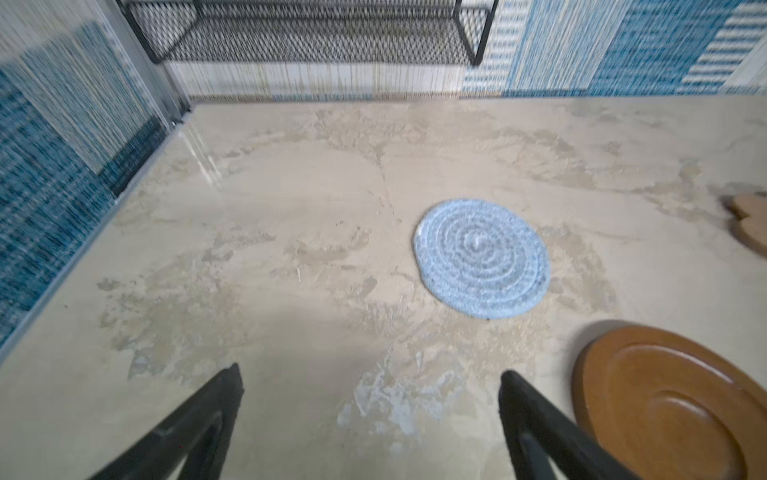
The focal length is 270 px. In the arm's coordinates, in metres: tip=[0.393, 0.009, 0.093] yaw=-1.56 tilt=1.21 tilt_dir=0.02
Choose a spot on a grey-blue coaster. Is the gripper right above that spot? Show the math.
Grey-blue coaster: pixel (480, 252)
Spot straight below the gripper: (368, 428)
Gap right in the picture ≈ 0.090 m
Gap up in the picture ≈ 0.106 m
Picture right, in the arm's axes = (cos(yaw), sin(yaw)) = (cos(-1.56), sin(-1.56)) = (0.011, -1.000)
Picture up, in the arm's axes = (-sin(yaw), cos(yaw)) = (1.000, 0.011)
Move = gap right * picture right + gap up * picture up = 0.090 * (0.011, -1.000) + 0.106 * (1.000, 0.011) = (0.107, -0.089) m
New position = tip + move = (0.393, 0.009) + (0.107, -0.089) = (0.500, -0.080) m
Length of the move = sqrt(0.107^2 + (-0.089)^2) = 0.139 m
Lined up (within 0.02 m)? 0.139 >= 0.02, so no
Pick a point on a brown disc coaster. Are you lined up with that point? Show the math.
Brown disc coaster: pixel (667, 404)
Spot straight below the gripper: (368, 428)
Gap right in the picture ≈ 0.170 m
Gap up in the picture ≈ 0.008 m
Picture right, in the arm's axes = (cos(yaw), sin(yaw)) = (cos(-1.56), sin(-1.56)) = (0.011, -1.000)
Picture up, in the arm's axes = (-sin(yaw), cos(yaw)) = (1.000, 0.011)
Move = gap right * picture right + gap up * picture up = 0.170 * (0.011, -1.000) + 0.008 * (1.000, 0.011) = (0.010, -0.170) m
New position = tip + move = (0.393, 0.009) + (0.010, -0.170) = (0.403, -0.161) m
Length of the move = sqrt(0.010^2 + (-0.170)^2) = 0.170 m
Lined up (within 0.02 m)? 0.170 >= 0.02, so no
